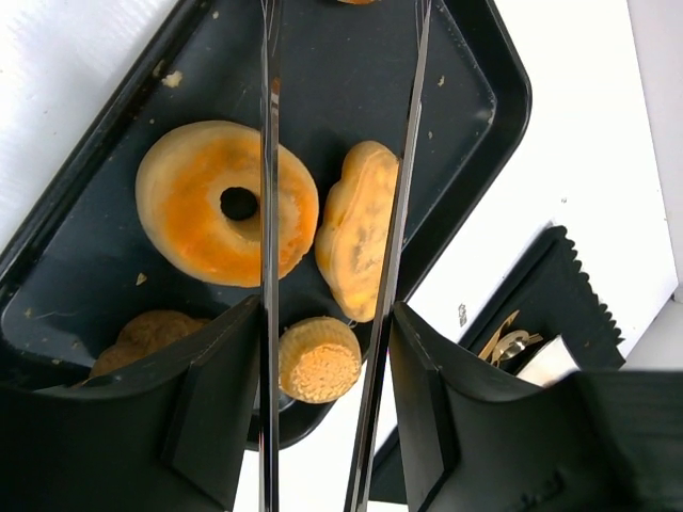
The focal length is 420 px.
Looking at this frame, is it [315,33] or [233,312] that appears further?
[315,33]

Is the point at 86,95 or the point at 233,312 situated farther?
the point at 86,95

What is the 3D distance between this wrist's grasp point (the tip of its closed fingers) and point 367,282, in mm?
134

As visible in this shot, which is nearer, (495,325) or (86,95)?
(86,95)

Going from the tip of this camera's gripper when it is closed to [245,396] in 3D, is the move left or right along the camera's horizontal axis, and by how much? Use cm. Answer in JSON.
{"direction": "left", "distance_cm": 2.2}

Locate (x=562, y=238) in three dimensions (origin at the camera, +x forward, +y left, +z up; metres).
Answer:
(0.447, -0.238, 0.023)

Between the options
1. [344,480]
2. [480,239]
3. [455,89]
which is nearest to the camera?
[455,89]

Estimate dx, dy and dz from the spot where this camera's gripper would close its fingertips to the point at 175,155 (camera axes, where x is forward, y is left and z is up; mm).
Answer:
(33, 67, 63)

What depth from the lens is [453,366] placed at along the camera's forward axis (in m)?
0.085

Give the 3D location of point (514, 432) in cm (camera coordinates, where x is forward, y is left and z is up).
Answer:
(4.7, -1.9, -1.9)

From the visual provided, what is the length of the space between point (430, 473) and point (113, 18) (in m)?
0.213

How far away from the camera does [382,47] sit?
258 millimetres

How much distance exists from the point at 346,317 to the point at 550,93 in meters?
0.264

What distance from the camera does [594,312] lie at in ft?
1.928

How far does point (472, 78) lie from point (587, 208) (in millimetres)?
265

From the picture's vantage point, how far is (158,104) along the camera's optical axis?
0.668 feet

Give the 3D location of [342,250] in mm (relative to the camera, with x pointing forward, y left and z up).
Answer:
(255, 0, 6)

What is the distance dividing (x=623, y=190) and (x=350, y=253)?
0.432 metres

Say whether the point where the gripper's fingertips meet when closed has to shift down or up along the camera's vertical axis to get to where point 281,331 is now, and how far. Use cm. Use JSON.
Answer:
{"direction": "down", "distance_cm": 3.4}

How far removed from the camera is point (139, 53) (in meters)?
0.191

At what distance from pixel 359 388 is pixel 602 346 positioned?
19.10 inches

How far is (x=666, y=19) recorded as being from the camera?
0.371 m

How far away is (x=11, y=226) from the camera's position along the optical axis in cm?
18.8

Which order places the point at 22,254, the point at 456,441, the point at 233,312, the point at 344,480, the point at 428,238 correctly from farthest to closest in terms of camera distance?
the point at 344,480 > the point at 428,238 > the point at 22,254 > the point at 233,312 > the point at 456,441

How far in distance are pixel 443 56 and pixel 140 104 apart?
19.8cm

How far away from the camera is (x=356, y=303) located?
0.289m

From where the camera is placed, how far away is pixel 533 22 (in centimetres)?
32.1
